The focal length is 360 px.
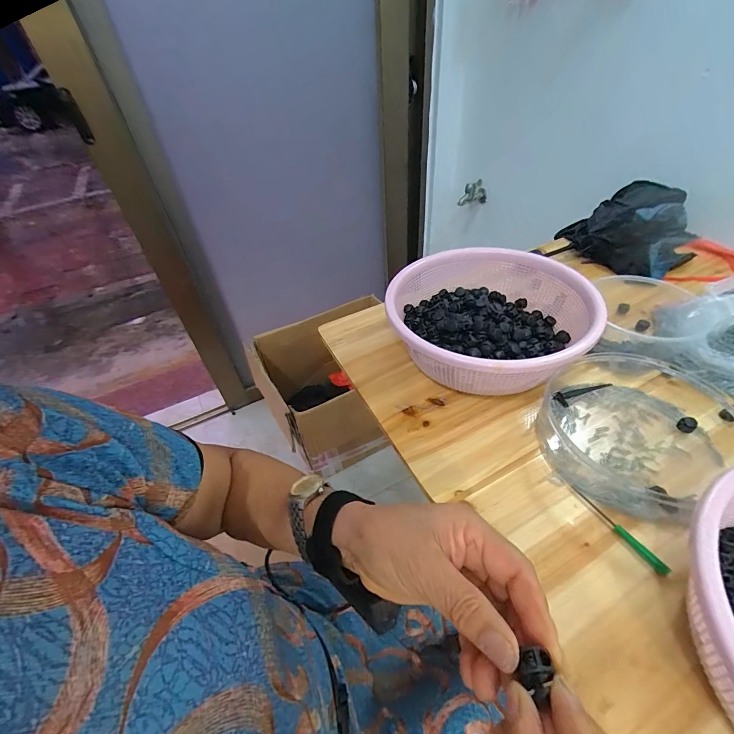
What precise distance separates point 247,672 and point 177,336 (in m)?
2.095

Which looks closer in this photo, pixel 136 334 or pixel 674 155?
pixel 674 155

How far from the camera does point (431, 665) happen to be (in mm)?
547

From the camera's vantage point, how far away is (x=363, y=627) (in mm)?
493

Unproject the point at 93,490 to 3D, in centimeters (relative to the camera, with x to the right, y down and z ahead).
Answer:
(-15.3, 6.9, 19.9)

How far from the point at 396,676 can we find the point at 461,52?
146.2cm

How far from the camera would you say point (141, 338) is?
2.064 meters

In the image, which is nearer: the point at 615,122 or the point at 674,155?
the point at 615,122

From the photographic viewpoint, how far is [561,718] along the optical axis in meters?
0.146

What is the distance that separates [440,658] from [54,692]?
0.588m

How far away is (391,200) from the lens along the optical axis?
139.3cm

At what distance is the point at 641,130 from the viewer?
3.373ft

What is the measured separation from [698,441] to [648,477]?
93mm

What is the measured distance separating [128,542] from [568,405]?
476 mm

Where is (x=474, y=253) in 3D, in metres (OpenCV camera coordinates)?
(0.174, -0.183, 0.578)

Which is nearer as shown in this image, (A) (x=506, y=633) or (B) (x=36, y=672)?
(B) (x=36, y=672)

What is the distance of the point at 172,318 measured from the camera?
2088 mm

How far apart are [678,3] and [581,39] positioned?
0.710 feet

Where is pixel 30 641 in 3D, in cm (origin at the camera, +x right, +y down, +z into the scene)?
(-13.7, 11.1, 14.4)

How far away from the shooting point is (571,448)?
420mm

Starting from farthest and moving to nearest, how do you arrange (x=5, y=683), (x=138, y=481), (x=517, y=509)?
(x=517, y=509) → (x=138, y=481) → (x=5, y=683)

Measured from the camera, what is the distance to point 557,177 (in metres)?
1.136

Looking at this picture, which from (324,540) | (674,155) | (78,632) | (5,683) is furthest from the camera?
(674,155)
